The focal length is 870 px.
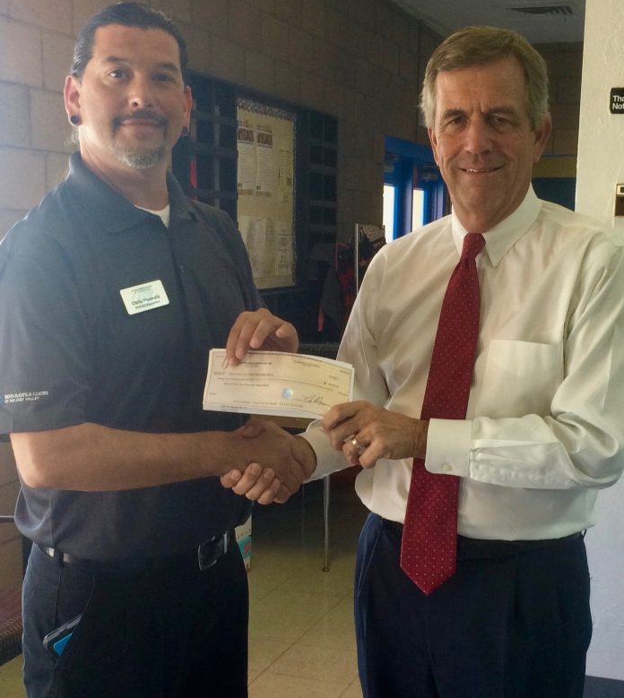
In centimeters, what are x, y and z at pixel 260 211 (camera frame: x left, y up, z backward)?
(31, 81, -517)

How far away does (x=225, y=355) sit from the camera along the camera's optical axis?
163 cm

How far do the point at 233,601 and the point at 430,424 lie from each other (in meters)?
0.63

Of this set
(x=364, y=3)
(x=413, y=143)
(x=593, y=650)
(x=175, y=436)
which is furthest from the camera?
(x=413, y=143)

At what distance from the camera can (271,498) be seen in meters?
1.81

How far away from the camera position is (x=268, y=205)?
17.3ft

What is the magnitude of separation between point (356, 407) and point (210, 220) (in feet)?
2.17

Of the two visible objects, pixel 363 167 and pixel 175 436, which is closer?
pixel 175 436

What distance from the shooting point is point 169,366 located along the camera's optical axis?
1710mm

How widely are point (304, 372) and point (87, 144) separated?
0.67 m

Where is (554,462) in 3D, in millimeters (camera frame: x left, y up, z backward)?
(-430, -202, -1539)

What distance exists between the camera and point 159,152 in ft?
5.76

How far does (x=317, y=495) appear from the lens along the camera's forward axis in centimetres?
543

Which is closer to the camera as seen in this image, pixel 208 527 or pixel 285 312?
pixel 208 527

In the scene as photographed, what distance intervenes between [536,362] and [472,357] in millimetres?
119

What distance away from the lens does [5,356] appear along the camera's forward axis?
1578 millimetres

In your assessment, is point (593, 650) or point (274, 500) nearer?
point (274, 500)

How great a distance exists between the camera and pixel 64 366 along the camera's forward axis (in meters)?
1.56

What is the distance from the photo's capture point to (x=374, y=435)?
5.17 ft

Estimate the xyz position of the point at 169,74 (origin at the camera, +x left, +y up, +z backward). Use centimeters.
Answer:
(29, 56, -180)

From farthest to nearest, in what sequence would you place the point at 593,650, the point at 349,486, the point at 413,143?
the point at 413,143, the point at 349,486, the point at 593,650

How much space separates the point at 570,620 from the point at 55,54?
9.18 ft

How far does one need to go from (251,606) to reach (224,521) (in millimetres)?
2084
